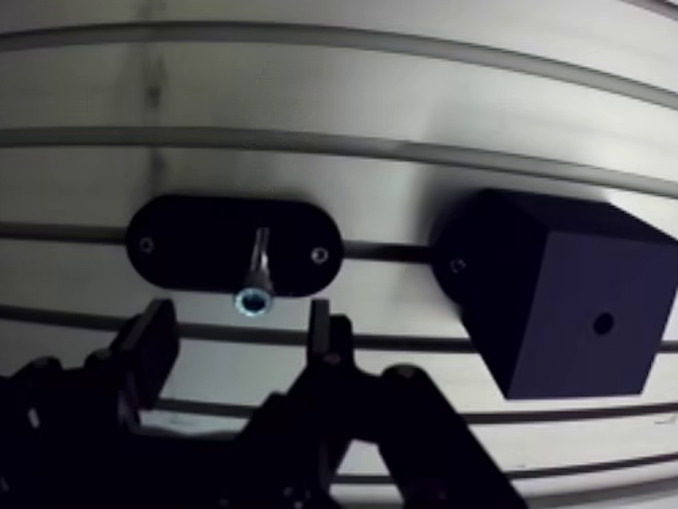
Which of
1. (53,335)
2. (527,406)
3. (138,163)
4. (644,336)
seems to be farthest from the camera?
(527,406)

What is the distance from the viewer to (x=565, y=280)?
18.6 cm

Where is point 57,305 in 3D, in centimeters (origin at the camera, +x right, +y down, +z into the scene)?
(-15.4, 2.7, 25.4)

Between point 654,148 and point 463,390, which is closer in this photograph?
point 654,148

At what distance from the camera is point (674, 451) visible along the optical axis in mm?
318

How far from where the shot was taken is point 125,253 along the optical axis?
24.7 cm

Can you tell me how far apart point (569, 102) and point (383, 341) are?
0.159 meters

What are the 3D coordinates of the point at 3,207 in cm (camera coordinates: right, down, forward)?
(-17.9, -2.6, 23.4)

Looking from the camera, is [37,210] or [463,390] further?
[463,390]

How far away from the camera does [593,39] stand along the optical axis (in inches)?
8.70

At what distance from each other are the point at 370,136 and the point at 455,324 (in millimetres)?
108

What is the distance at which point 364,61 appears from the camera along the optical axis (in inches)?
8.76

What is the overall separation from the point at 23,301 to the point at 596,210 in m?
0.305

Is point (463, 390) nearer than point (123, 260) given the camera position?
No

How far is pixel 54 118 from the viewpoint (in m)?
0.221

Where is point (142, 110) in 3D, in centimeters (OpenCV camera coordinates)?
(-9.1, -6.8, 22.4)

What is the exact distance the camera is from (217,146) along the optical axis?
0.236 metres

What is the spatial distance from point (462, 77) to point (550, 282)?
10.4 centimetres

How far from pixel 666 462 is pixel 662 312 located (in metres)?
0.222

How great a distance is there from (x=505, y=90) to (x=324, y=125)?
0.289 feet

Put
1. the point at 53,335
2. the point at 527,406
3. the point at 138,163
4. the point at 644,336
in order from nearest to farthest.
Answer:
the point at 644,336, the point at 138,163, the point at 53,335, the point at 527,406

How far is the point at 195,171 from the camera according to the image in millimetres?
236

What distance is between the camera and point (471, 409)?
28.9cm
